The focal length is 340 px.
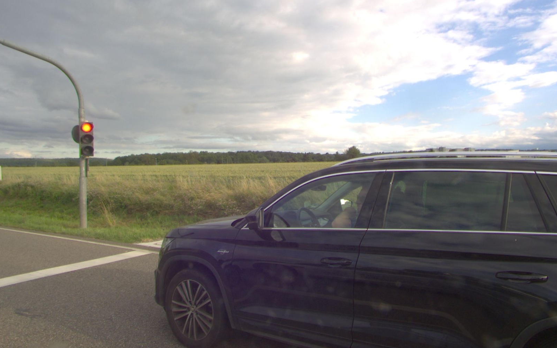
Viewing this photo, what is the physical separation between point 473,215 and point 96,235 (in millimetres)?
9523

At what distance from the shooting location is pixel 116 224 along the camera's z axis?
40.0 ft

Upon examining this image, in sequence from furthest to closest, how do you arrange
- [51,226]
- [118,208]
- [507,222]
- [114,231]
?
[118,208], [51,226], [114,231], [507,222]

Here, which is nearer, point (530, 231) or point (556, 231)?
point (556, 231)

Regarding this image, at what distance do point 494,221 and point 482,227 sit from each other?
0.09 metres

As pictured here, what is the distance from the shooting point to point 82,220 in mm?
13572

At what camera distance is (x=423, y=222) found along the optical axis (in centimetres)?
257

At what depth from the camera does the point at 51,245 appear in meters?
7.99

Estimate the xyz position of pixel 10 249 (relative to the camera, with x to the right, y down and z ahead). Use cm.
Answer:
(-600, 163, 748)

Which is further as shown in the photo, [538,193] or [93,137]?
[93,137]

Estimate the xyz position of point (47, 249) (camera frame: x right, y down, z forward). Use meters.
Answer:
(-5.15, 1.62, 7.46)

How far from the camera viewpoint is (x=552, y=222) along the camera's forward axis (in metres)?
1.89

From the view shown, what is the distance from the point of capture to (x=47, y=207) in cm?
1820

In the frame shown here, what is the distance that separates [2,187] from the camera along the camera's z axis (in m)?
23.0

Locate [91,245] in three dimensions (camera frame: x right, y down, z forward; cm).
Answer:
(-441, 163, 792)

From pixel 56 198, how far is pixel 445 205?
21207mm

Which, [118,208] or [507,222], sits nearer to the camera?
[507,222]

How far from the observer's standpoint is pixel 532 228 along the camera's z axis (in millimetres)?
2021

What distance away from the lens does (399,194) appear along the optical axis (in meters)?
2.37

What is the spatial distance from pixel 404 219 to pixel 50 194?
21.7 m

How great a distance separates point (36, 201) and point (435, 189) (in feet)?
74.6

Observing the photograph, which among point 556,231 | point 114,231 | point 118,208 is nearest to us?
point 556,231

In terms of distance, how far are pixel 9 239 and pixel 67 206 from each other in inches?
369
